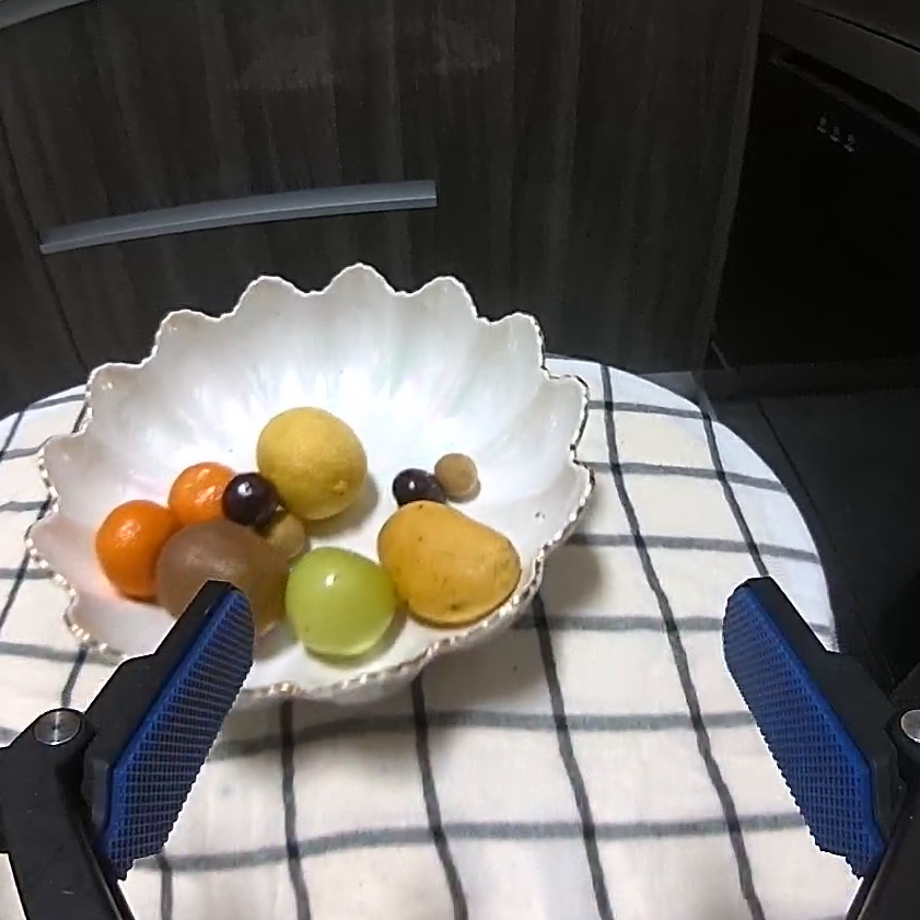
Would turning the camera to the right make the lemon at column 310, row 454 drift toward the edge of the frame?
yes

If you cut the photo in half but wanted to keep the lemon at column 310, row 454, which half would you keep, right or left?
left

